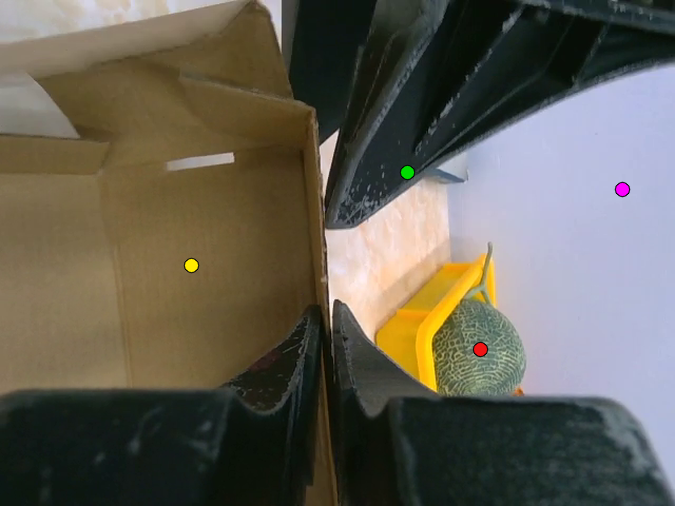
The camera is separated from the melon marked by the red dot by 398mm.
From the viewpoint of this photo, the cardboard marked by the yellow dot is 178mm away.
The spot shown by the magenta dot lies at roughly 485mm from the camera.
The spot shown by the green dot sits 128mm from the camera.
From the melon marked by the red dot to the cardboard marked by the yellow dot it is 310mm.
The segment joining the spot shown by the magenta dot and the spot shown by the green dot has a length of 480mm.
